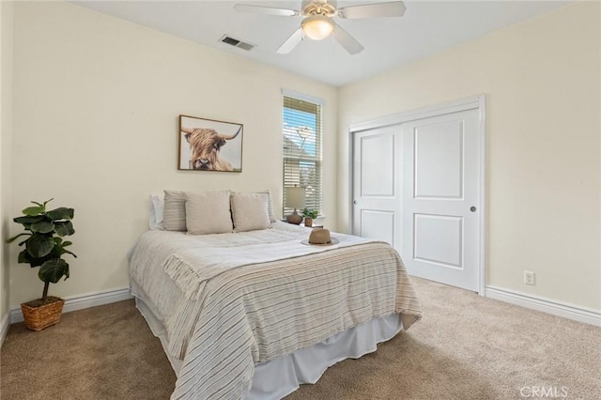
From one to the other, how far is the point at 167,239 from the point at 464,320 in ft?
8.22

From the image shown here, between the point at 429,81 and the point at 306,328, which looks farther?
the point at 429,81

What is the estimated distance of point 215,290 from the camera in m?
1.35

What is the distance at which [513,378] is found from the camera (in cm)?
167

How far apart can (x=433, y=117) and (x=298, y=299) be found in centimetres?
294

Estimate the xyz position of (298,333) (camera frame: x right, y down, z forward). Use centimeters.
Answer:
(-1, 69, 153)

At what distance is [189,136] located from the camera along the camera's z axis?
321 cm

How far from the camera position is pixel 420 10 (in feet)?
8.59

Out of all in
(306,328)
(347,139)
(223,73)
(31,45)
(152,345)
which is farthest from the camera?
(347,139)

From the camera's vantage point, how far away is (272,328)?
144 cm

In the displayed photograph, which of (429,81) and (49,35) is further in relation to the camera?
(429,81)

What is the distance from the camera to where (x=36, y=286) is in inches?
97.7

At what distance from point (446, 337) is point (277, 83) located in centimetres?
338

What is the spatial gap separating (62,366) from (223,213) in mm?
1544

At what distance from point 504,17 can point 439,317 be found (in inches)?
110

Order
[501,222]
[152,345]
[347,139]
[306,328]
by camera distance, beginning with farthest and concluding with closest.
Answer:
[347,139]
[501,222]
[152,345]
[306,328]

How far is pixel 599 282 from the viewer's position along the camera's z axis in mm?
2389

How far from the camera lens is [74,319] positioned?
95.3 inches

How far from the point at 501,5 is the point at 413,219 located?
7.49 feet

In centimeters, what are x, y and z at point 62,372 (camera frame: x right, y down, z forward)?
(-138, 100, 172)

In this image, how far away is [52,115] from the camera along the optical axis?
251 cm

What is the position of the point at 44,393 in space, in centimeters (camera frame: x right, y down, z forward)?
(-133, 101, 154)

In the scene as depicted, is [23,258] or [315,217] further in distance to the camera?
[315,217]
